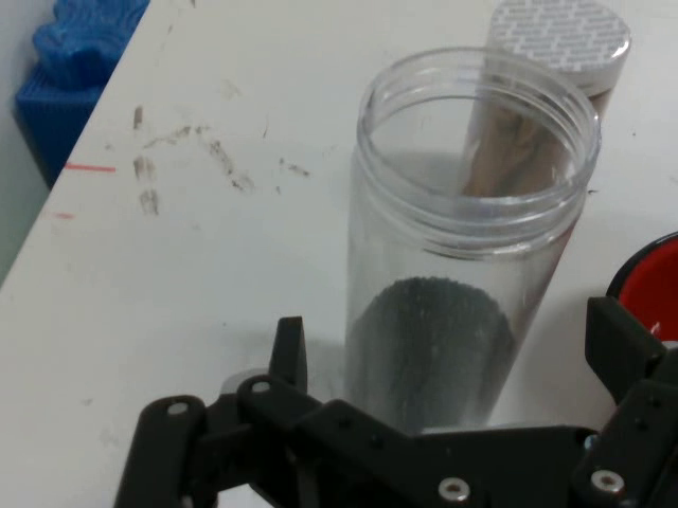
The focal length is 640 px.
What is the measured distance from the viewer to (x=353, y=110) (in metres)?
0.459

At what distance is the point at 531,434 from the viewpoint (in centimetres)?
11.6

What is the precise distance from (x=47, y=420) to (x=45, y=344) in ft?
0.145

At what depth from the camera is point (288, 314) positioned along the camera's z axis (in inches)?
13.85

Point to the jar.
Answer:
(461, 265)

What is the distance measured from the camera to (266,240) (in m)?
0.384

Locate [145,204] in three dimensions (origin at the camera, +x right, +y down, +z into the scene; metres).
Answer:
(-0.121, -0.030, 0.400)

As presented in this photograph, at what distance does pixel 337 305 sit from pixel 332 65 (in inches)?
8.60

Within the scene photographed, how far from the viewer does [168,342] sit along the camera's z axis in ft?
1.117

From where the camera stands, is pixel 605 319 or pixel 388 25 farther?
pixel 388 25

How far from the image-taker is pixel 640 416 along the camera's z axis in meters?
0.112

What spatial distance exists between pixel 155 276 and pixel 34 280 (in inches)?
2.61

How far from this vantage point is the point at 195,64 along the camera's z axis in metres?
0.488

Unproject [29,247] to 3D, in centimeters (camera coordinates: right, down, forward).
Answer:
(-18.1, -0.3, 37.8)

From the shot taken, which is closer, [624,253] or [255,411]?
[255,411]

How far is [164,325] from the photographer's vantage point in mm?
347

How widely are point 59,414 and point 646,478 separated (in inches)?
11.34
